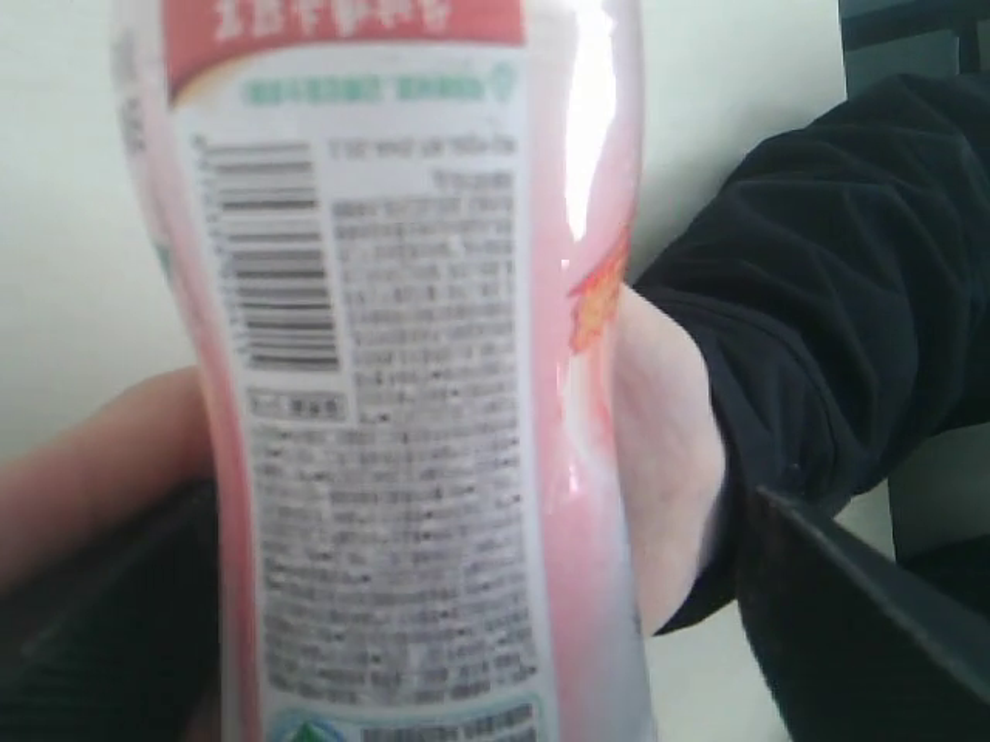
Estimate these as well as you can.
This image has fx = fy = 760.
From the look of it, the bottle is 7.2 cm from the camera.
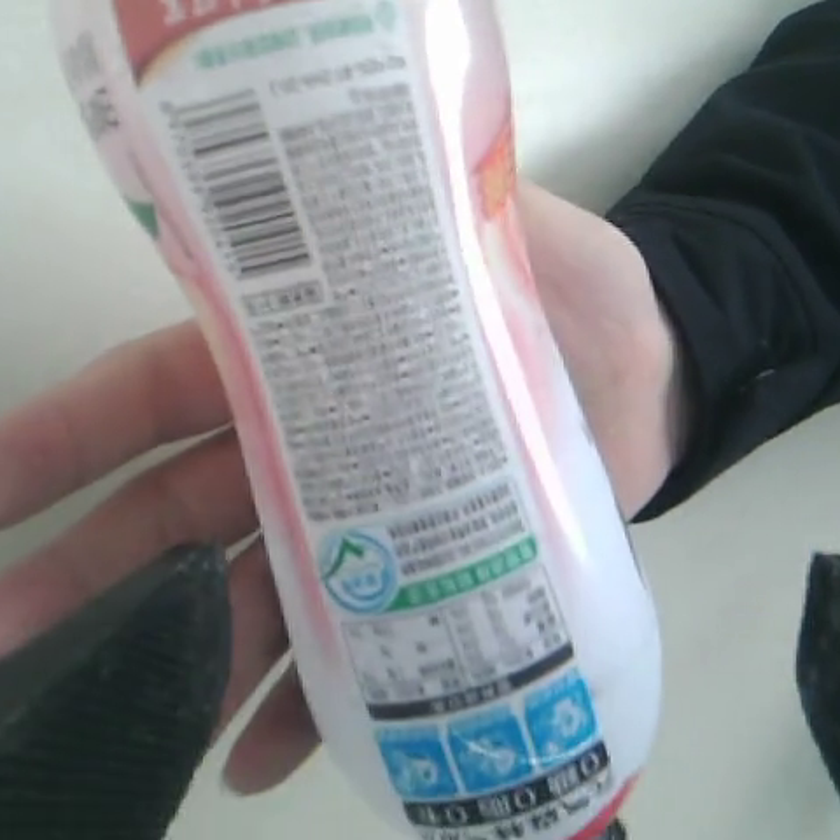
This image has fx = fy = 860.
From the look of it, the bottle at pixel (x=308, y=153) is 9.7 cm from the camera.
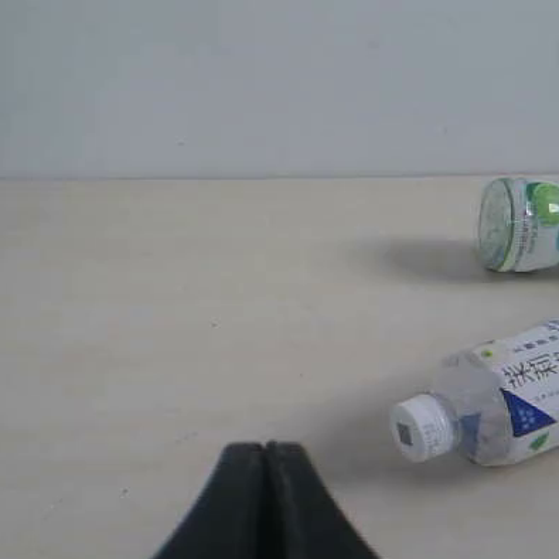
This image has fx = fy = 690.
From the look of it, the bottle at pixel (x=507, y=399) is 33.1 cm from the camera.
